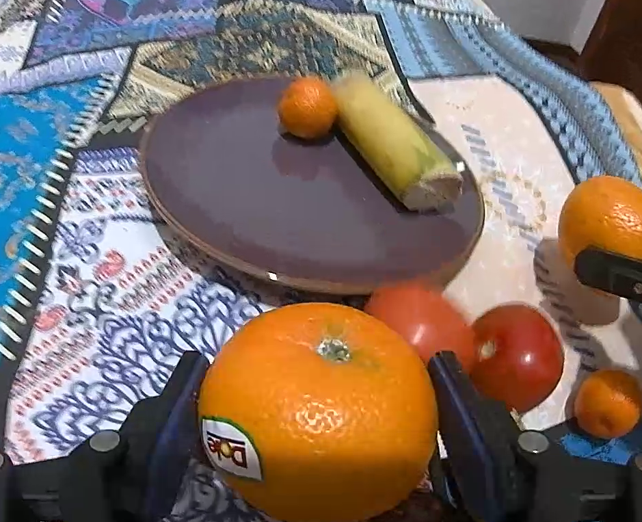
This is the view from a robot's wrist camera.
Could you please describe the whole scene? A dark round plate holding a small orange fruit and a yellow-green cut stalk rests on a cloth with a patchwork of ornate patterns. In the foreground, a large orange fruit sits between the black jaws of a gripper, beside two red tomatoes. Further orange fruits lie towards the right edge of the view.
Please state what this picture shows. The picture shows a black gripper around a large orange fruit with a Dole sticker, with a dark plate, tomatoes and other fruit on a colourful patterned cloth.
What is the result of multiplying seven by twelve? Eighty-four.
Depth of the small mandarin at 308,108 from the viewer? About 23.9 centimetres.
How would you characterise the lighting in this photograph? The scene is brightly lit, with visible highlights and shadows.
